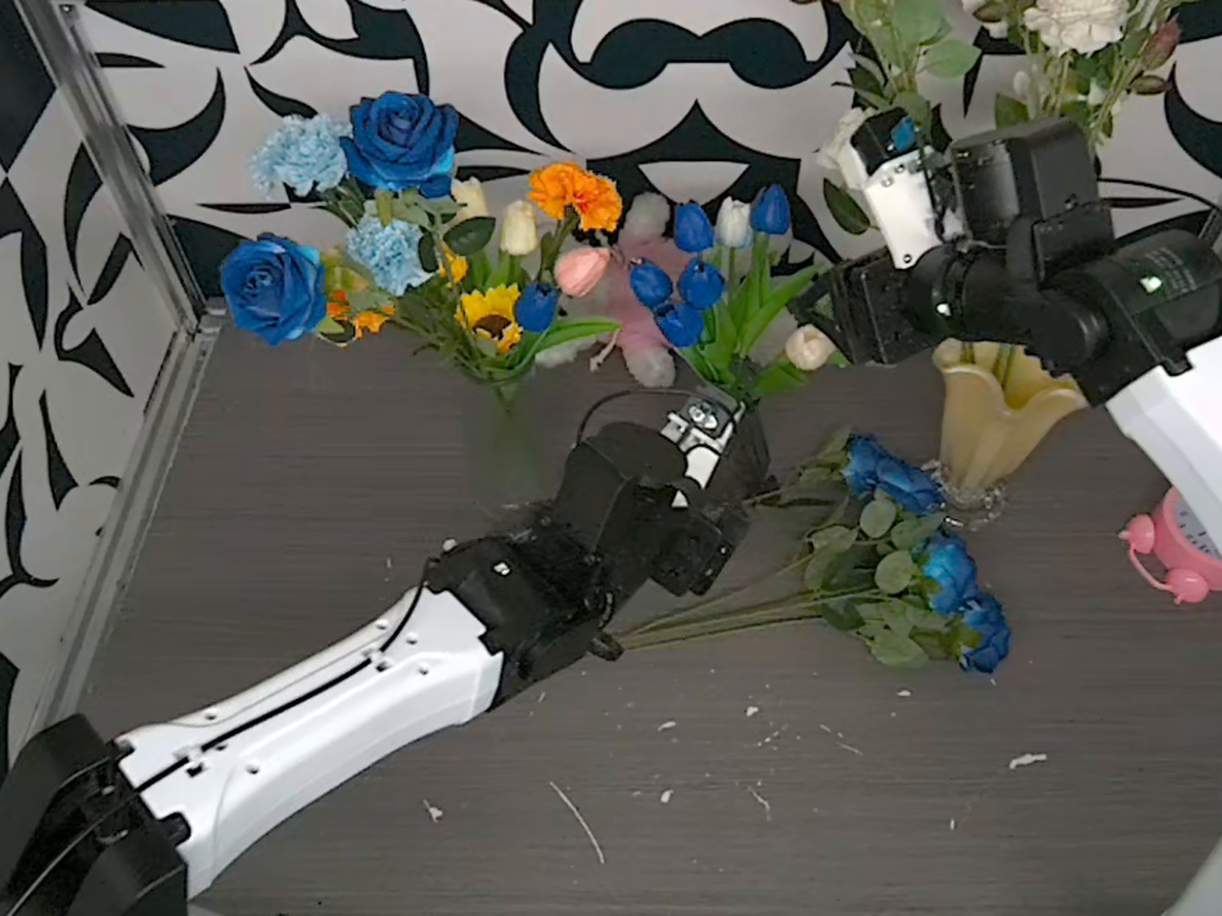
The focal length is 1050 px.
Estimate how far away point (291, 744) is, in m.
0.473
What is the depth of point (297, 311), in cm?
60.2
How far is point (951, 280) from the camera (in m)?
0.618
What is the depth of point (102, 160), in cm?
108.1
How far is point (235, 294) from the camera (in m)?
0.602
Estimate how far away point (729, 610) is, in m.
0.970
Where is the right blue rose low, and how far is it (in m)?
(987, 645), 0.911 m
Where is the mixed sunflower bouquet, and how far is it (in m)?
(369, 216), 0.668 m
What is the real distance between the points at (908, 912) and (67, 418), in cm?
86.3
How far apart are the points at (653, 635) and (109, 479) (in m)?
0.603
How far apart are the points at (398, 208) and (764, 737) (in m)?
0.541
